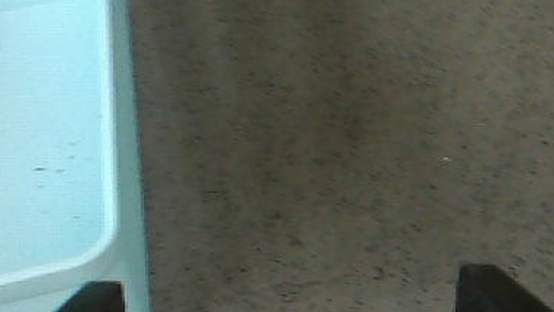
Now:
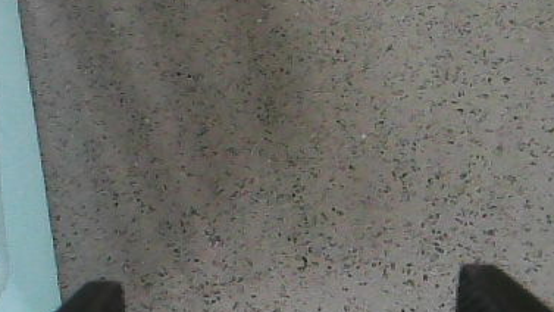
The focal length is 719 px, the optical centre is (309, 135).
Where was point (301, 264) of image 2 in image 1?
[378, 274]
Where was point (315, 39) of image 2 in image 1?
[405, 63]
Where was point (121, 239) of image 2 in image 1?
[208, 232]
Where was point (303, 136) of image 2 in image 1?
[387, 153]
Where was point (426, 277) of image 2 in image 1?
hidden
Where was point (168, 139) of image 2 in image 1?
[258, 144]
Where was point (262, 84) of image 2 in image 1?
[351, 101]
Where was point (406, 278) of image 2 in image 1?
hidden
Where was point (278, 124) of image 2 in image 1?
[364, 140]
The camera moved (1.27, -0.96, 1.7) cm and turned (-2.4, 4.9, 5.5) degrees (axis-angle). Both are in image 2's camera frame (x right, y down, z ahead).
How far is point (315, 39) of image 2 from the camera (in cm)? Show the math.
Match in image 1: (405, 63)
Lens distortion: small
Corrected for the turn = (405, 63) rotated by (2.4, -4.9, -5.5) degrees = (335, 27)
Disparity in x = 335 - 315 = 20 px
Pixels from centre = 335 - 309 = 26 px
Depth = (focal length * move right - pixels from centre * move ahead) / disparity = (719 * 1.27 - 26 * 1.7) / 20 = (913.13 - 44.2) / 20 = 868.93 / 20 = 43.4 cm
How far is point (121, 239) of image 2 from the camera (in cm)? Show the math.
Match in image 1: (208, 232)
Lens distortion: small
Corrected for the turn = (208, 232) rotated by (2.4, -4.9, -5.5) degrees = (154, 215)
Disparity in x = 154 - 121 = 33 px
Pixels from centre = 154 - 309 = -155 px
Depth = (focal length * move right - pixels from centre * move ahead) / disparity = (719 * 1.27 - (-155) * 1.7) / 33 = (913.13 - (-263.5)) / 33 = 1176.63 / 33 = 35.7 cm
